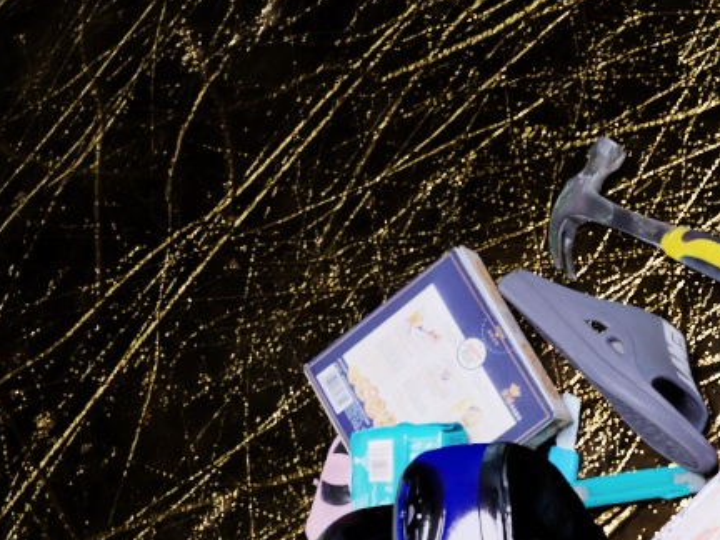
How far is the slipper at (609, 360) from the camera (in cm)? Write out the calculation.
Opposite edges: (515, 270), (713, 472)
Actual span across the view ≈ 22.9 cm
Span in the image = √((713 - 515)² + (472 - 270)²) = 283 px
Focal length ≈ 1530 px
Depth = focal length · actual span / span in the image = 1530 · 22.9 / 283 = 123.8 cm
